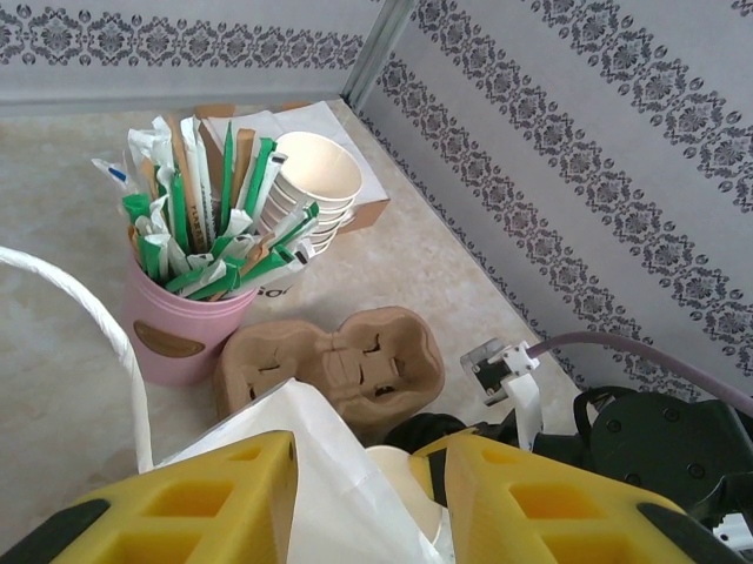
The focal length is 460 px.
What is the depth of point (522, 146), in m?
0.73
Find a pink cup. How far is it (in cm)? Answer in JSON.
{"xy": [179, 335], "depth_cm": 36.3}
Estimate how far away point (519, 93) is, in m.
0.71
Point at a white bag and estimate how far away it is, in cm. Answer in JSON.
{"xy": [351, 517], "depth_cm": 21.1}
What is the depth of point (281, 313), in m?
0.54
